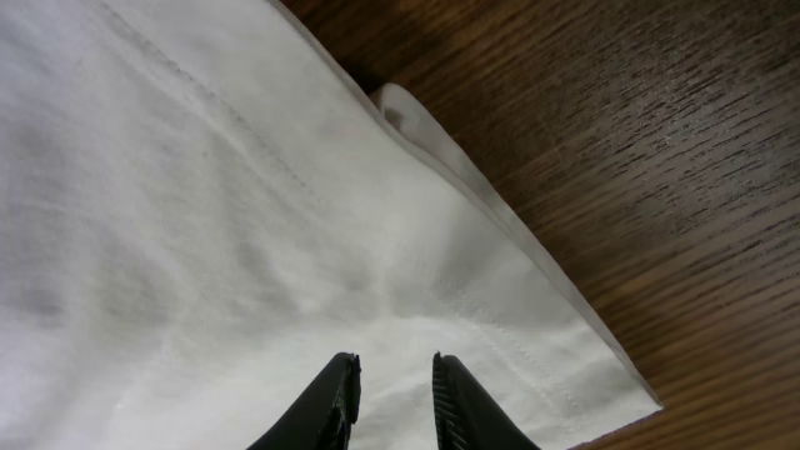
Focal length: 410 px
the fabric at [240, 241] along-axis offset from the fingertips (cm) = 2.3
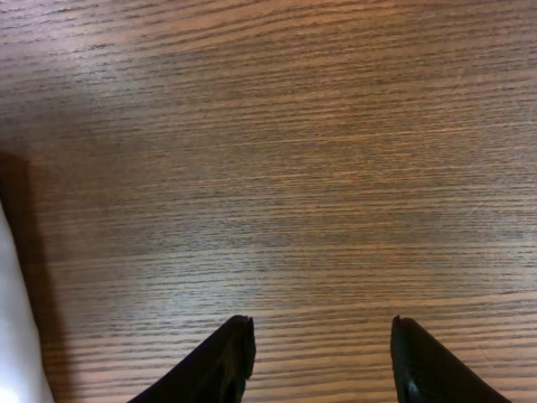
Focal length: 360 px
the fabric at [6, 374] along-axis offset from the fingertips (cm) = 5.1
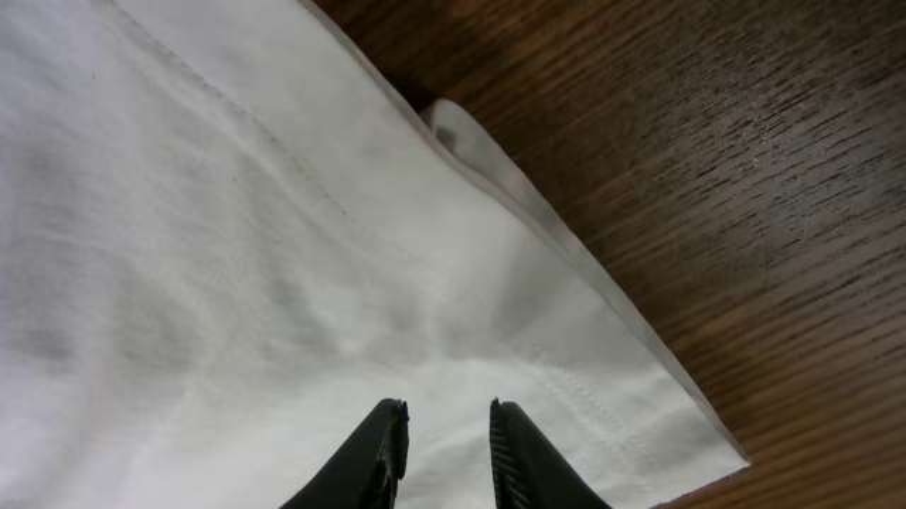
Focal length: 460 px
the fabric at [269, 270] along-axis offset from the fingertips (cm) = 2.3
